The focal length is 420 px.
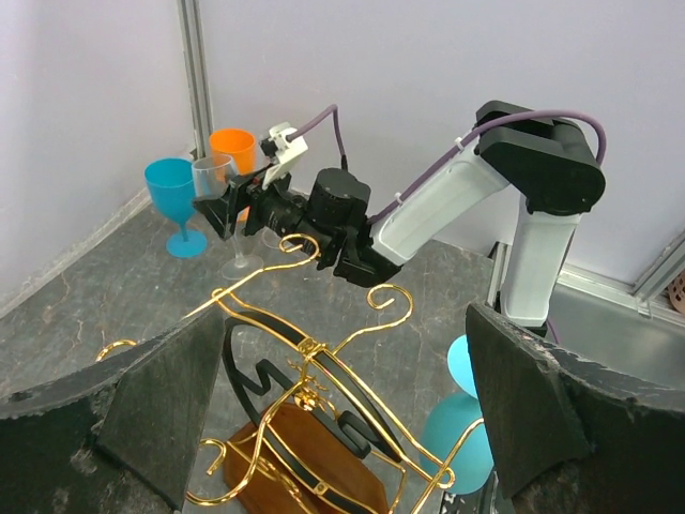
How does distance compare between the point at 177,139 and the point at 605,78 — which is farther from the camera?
the point at 177,139

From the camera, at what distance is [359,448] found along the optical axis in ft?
1.157

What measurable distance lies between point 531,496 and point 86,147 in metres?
0.809

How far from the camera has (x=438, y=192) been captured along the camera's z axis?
0.447 metres

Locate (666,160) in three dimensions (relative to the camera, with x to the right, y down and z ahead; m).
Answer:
(0.533, -0.162, 0.694)

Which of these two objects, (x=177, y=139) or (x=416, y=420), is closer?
(x=416, y=420)

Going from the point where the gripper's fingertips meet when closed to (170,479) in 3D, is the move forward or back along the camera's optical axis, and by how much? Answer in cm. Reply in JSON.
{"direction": "back", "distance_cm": 4.6}

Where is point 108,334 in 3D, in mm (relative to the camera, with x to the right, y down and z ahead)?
(-372, 121, 640)

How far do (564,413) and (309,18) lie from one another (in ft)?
2.707

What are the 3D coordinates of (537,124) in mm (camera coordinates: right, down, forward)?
(183, -127, 401)

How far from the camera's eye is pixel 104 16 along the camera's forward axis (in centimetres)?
65.4

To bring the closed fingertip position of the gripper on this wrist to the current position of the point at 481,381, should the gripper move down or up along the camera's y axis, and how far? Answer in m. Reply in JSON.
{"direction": "down", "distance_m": 0.020}

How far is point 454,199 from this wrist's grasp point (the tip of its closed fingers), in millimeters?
329

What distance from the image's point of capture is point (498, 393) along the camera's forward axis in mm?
116

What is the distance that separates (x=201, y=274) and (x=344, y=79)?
45.6 centimetres

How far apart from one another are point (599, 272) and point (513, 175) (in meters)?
0.618

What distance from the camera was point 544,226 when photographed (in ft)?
1.464

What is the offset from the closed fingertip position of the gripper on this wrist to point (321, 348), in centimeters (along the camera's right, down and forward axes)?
(-2.0, 5.5, 18.6)

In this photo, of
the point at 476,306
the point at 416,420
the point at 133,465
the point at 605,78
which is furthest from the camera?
the point at 605,78

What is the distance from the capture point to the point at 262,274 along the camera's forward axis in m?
0.765

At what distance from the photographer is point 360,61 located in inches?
30.33

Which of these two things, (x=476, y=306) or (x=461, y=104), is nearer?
(x=476, y=306)

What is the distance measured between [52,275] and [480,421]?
715 mm

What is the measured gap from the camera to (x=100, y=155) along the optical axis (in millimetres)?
731

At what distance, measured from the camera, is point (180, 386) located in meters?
0.109

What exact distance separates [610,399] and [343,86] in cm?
82.7

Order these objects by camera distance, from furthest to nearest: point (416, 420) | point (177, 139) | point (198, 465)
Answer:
point (177, 139)
point (416, 420)
point (198, 465)
